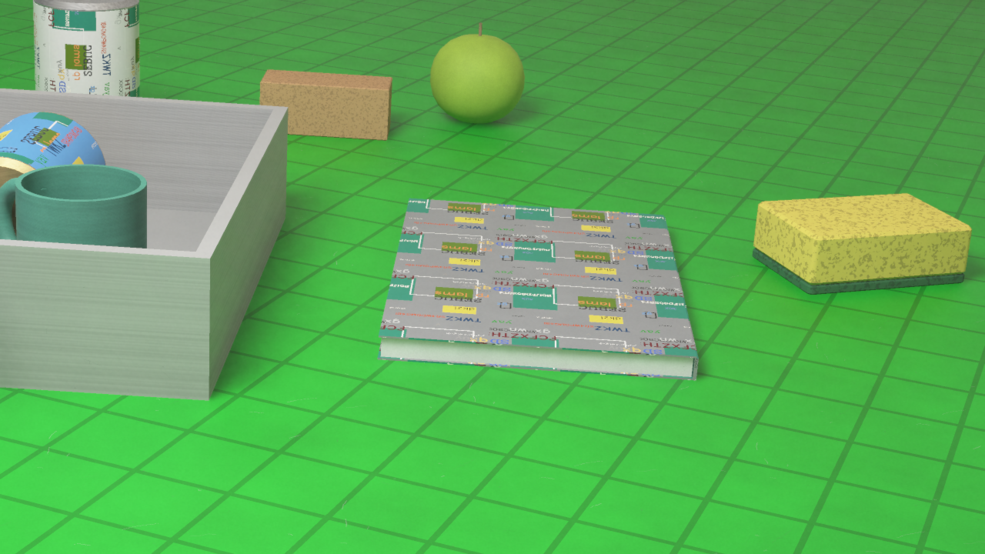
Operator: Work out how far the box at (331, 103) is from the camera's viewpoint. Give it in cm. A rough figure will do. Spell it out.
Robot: One hundred thirty-four centimetres.
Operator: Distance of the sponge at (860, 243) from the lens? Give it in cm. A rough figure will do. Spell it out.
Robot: One hundred eight centimetres.
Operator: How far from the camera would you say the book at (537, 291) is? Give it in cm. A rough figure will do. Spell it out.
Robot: One hundred one centimetres.
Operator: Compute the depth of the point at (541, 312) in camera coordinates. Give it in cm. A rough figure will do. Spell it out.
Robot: Ninety-eight centimetres.
